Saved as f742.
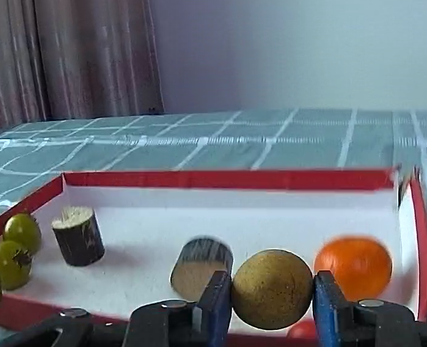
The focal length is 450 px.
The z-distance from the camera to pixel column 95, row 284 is 12.0 in.
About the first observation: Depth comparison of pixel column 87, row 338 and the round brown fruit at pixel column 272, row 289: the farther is the round brown fruit at pixel column 272, row 289.
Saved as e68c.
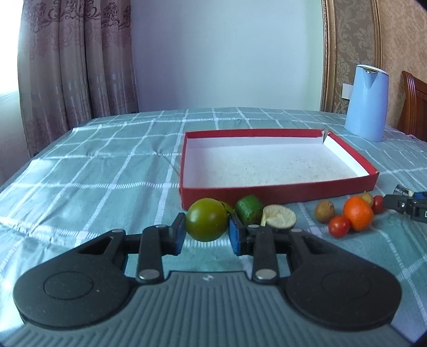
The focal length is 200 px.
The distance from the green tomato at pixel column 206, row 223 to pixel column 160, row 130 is 15.9 in.
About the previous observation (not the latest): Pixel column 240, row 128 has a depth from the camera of 25.1 in.
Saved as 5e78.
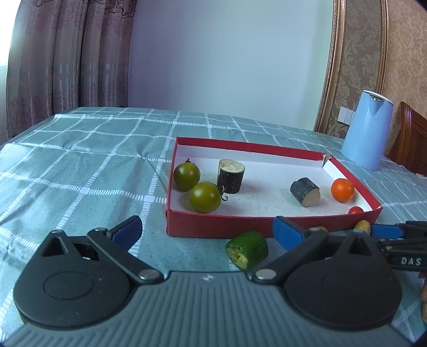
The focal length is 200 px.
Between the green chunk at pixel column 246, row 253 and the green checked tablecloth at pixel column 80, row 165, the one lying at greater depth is the green checked tablecloth.
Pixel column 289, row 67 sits 38.5 in from the camera.
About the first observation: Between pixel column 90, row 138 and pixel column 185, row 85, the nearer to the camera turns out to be pixel column 90, row 138.
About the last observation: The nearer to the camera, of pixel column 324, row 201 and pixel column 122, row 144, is pixel column 324, row 201.
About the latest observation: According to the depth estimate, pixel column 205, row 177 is 11.5 in from the camera.
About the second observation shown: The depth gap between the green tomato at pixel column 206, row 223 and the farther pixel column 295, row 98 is 37.4 in.
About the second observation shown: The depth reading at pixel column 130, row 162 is 13.7 in.
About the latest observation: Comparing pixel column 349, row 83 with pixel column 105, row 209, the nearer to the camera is pixel column 105, row 209.
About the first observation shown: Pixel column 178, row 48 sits 56.8 in from the camera.
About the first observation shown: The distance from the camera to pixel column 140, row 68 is 59.4 in.
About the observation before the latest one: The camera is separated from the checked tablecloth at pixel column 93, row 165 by 13.4 in.
